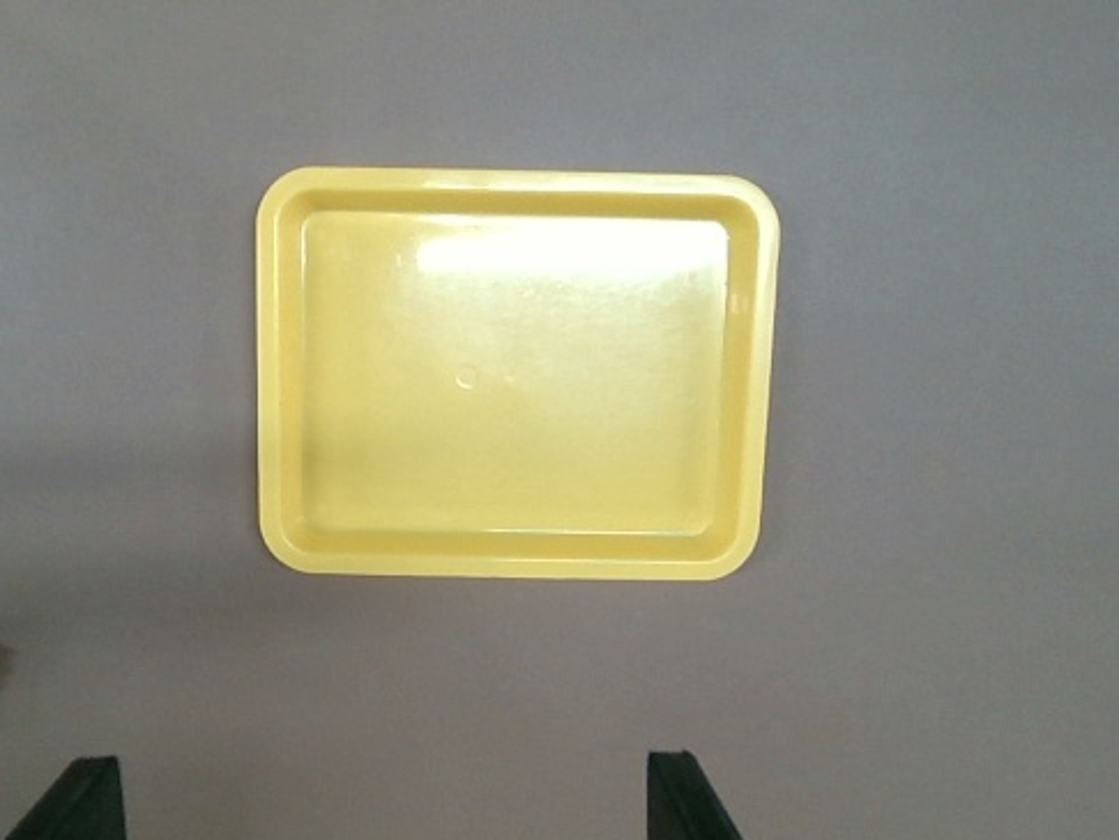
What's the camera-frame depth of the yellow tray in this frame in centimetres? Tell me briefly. 60.3 cm from the camera.
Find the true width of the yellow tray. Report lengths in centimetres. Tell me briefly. Just about 33.3 cm.
